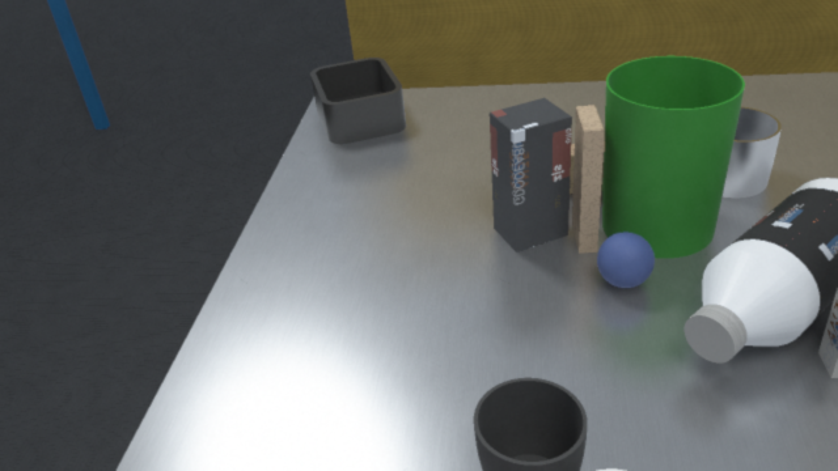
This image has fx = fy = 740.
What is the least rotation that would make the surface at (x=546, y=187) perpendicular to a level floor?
0 deg

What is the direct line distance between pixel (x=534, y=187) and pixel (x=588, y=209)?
40 mm

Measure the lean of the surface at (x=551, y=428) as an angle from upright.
10 deg

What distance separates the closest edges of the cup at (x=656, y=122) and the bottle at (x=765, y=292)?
33 mm

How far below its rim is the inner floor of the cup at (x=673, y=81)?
111 mm

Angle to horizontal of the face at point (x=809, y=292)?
61 deg

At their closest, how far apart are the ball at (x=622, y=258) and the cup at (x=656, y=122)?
14 mm

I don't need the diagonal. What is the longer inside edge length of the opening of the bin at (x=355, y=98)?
89 mm

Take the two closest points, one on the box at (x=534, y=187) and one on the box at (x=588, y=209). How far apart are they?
4 mm

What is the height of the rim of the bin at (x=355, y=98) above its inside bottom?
36 mm

